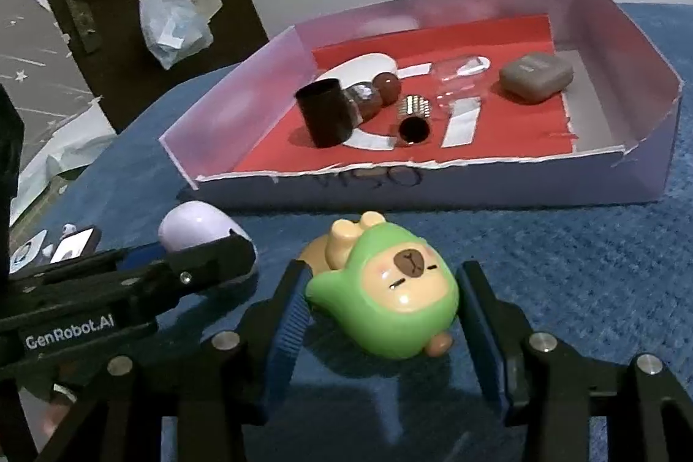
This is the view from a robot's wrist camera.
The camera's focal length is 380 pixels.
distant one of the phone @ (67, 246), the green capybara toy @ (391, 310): the phone
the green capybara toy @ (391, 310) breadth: 0.04 metres
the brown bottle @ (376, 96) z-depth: 0.30 metres
